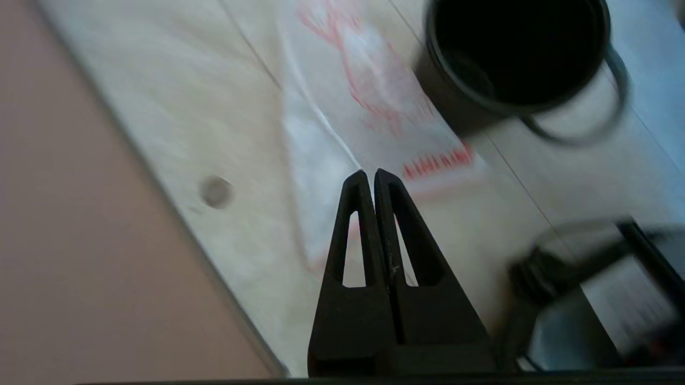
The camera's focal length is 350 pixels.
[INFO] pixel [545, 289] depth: 47cm
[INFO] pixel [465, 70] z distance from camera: 73cm
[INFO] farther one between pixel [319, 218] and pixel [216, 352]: Pixel [319, 218]
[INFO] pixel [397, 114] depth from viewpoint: 55cm
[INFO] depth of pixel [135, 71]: 73cm
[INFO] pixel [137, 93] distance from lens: 73cm
